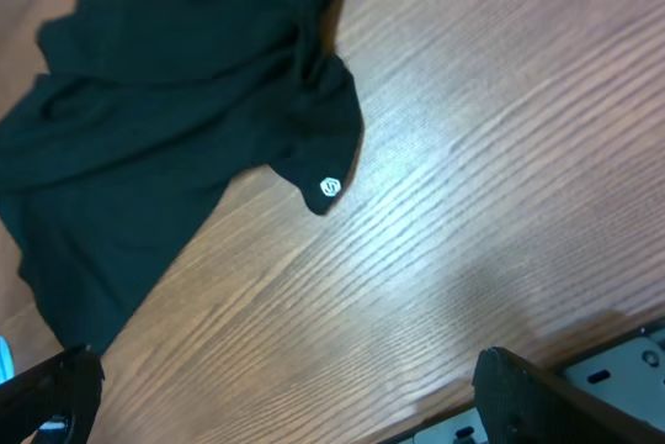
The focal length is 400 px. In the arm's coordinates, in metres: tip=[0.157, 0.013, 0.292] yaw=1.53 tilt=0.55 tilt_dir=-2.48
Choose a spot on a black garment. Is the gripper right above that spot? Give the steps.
Black garment: at (193, 91)
Where the gripper would land: (407, 252)
Offset right in the image ≈ -0.235 m
Offset up in the image ≈ 0.174 m
Image right, in the arm's axes = (cos(yaw), sin(yaw)) = (cos(1.53), sin(1.53)) = (0.041, 0.999)
Image up, in the arm's axes = (-sin(yaw), cos(yaw)) = (-0.999, 0.041)
Move = offset right × image right + offset up × image up = -0.235 × (0.041, 0.999) + 0.174 × (-0.999, 0.041) = (-0.183, -0.228) m
Target = tip + move = (0.157, 0.013) + (-0.183, -0.228) = (-0.026, -0.215) m
Length of the move = √((-0.183)² + (-0.228)²) = 0.292 m
Lined up (within 0.02 m)? 0.292 ≥ 0.02, so no
